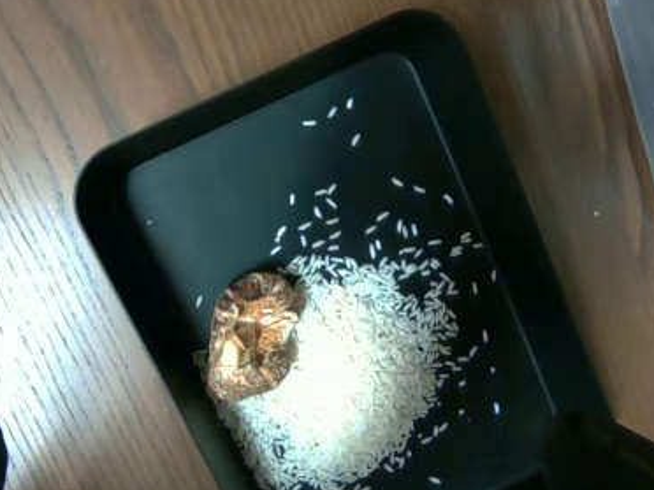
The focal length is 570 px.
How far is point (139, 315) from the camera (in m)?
0.270
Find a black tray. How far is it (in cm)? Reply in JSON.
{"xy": [187, 188], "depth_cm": 28.5}
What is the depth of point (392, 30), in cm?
26.7
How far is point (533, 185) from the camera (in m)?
0.308
